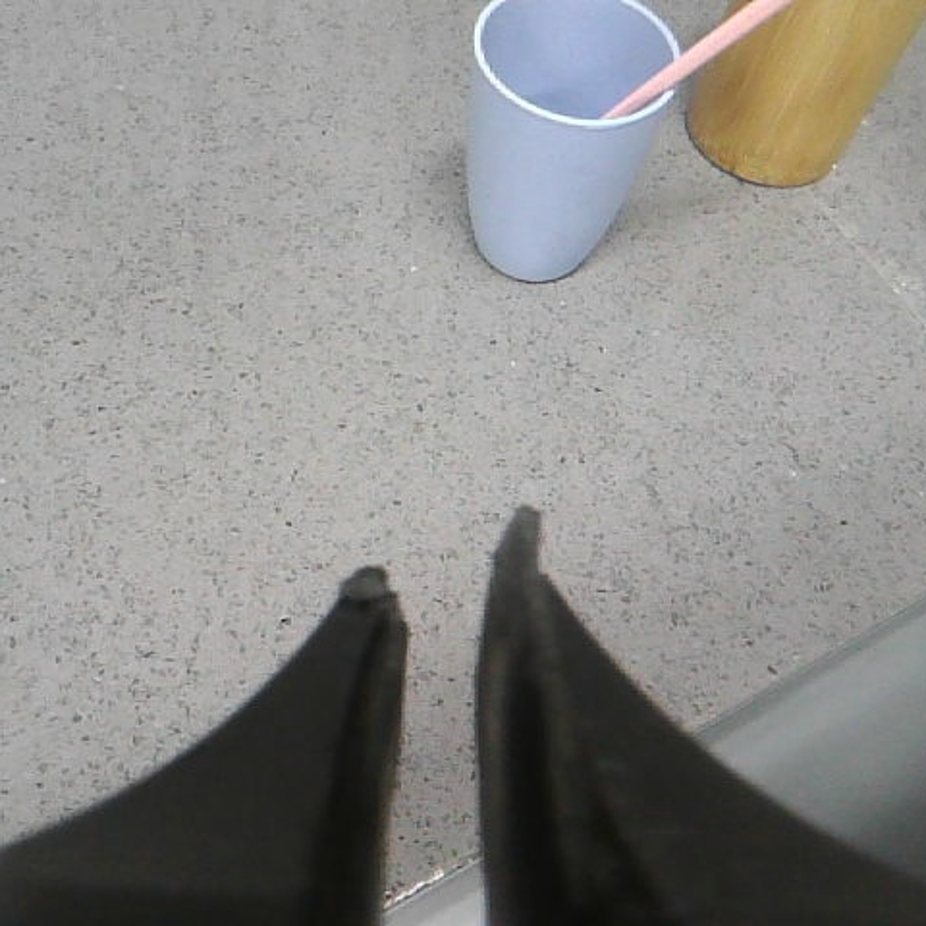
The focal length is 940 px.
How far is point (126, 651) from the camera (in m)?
0.33
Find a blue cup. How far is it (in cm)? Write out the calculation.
Pixel: (550, 164)
Endpoints: (467, 134), (650, 144)
Size in pixels = √((650 − 467)² + (144 − 134)²) = 183 px
Actual size ≈ 7.0 cm
Depth = focal length × actual size ÷ size in pixels = 940 × 7.0 ÷ 183 = 36.0 cm
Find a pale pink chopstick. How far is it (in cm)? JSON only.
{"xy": [687, 62], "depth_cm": 33.1}
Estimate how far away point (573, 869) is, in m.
0.07
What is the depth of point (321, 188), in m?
0.45
